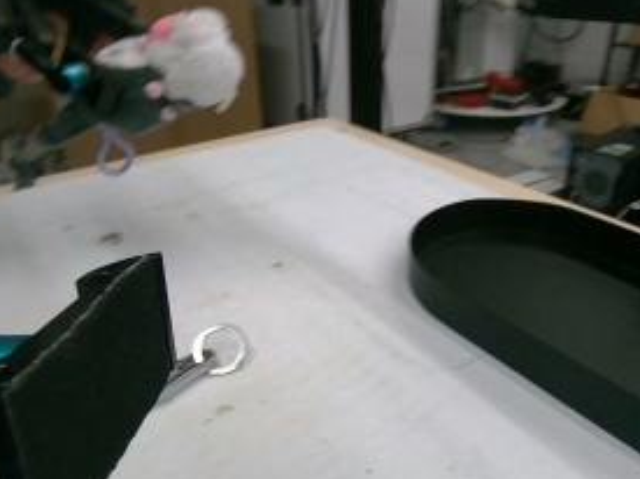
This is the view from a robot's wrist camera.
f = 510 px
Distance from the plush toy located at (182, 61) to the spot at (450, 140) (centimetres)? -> approx. 255.7 centimetres
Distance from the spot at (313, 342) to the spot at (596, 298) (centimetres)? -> approx. 19.4 centimetres
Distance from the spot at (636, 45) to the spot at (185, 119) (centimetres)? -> approx. 236.4 centimetres
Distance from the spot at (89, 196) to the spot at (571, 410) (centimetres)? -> approx. 48.1 centimetres
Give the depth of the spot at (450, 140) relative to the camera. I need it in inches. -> approx. 106.1 inches
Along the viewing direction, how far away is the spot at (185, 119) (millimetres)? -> approx. 2006 millimetres
